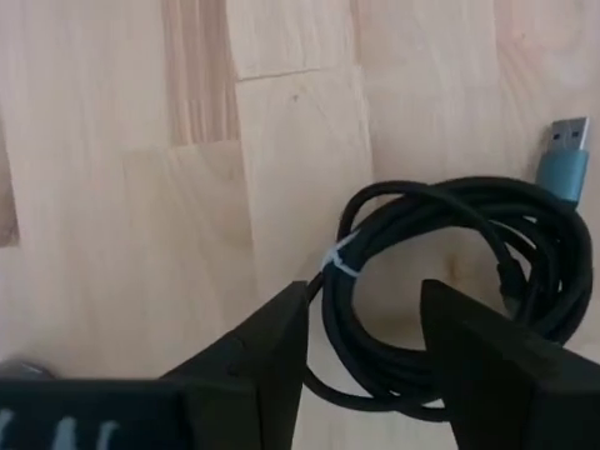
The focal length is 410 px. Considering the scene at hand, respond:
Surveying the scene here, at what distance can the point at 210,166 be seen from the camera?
0.155m

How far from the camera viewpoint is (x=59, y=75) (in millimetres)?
161

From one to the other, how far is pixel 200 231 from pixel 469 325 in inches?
4.29

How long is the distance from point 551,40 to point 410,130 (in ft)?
0.185

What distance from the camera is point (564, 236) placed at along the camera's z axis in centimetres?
11.6

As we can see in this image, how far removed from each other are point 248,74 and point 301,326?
3.96 inches

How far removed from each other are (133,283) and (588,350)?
0.172 metres

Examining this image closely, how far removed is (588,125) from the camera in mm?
134

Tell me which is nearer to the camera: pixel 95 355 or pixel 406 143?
pixel 406 143

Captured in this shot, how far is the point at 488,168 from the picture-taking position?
0.459ft

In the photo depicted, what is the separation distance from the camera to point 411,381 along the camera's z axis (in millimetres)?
125

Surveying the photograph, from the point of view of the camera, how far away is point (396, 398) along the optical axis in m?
0.126

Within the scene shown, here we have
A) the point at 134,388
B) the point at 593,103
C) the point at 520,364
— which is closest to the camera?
the point at 134,388

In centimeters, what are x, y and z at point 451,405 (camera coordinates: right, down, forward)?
(3.3, 3.9, 8.4)

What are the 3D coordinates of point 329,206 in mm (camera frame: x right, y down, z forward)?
(11, -7, 149)

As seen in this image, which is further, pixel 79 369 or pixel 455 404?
pixel 79 369

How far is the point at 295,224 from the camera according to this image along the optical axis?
0.496 ft

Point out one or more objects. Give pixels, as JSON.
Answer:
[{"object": "black coiled cable", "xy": [571, 269]}]
